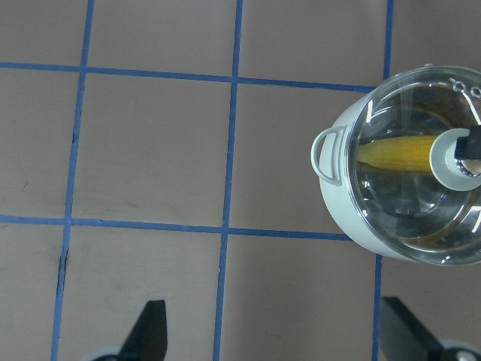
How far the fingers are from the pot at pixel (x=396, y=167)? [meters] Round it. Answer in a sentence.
The gap between the jaw tips and the pot at pixel (x=396, y=167) is about 0.38 meters.

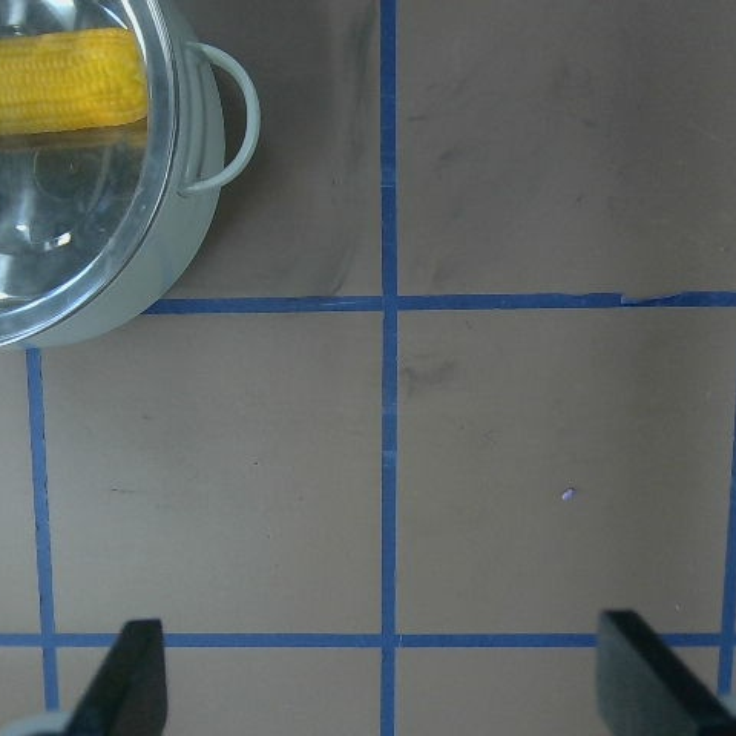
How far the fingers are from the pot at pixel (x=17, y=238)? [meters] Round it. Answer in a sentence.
The gap between the jaw tips and the pot at pixel (x=17, y=238) is about 0.37 meters.

